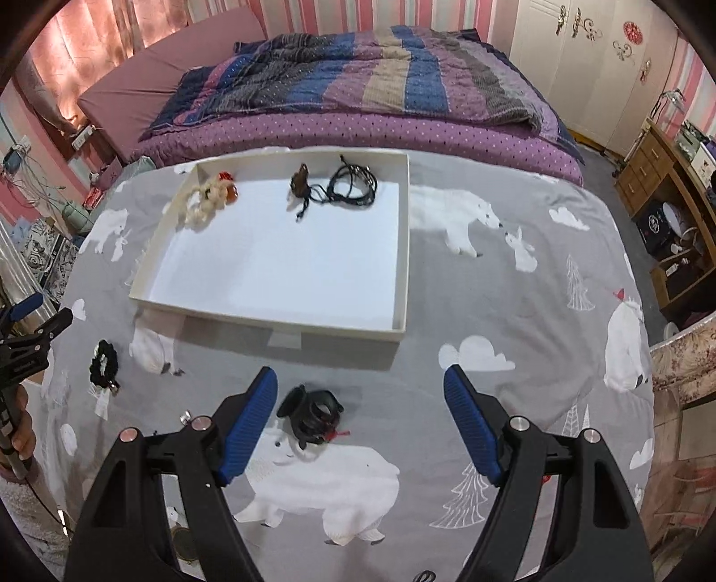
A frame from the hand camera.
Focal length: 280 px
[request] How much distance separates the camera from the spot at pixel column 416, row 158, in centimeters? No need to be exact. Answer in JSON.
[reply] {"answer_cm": 37}
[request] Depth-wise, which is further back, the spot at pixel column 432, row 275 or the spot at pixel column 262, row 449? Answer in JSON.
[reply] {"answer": "spot at pixel column 432, row 275"}
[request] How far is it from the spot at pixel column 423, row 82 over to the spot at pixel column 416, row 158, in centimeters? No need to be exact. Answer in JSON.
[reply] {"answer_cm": 91}
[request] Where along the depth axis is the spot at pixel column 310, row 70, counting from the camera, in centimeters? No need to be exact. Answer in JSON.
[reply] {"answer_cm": 104}
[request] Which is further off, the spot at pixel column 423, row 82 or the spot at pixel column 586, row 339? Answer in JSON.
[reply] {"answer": "spot at pixel column 423, row 82"}
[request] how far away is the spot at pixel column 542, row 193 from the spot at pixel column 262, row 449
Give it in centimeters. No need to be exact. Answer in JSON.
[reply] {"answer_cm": 49}
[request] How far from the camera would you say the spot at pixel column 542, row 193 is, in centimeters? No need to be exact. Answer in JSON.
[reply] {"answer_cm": 33}
